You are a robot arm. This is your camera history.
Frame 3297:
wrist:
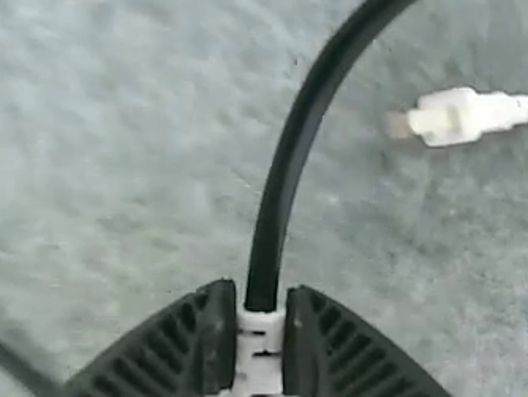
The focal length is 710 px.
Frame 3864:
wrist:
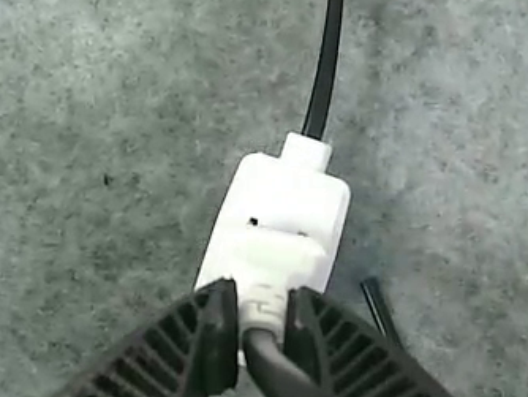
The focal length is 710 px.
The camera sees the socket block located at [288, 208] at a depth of 16 centimetres.
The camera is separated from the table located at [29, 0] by 22 centimetres.
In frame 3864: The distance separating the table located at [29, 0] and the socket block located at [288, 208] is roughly 11 centimetres.
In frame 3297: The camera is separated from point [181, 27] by 20 centimetres.
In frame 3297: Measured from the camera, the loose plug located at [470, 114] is 20 centimetres away.
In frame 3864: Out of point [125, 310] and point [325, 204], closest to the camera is point [325, 204].
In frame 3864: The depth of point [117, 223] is 20 centimetres.
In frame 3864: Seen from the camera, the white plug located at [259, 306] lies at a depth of 14 centimetres.
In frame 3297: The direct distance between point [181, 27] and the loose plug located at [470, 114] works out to 9 centimetres.
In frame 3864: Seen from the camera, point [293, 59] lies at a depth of 20 centimetres.
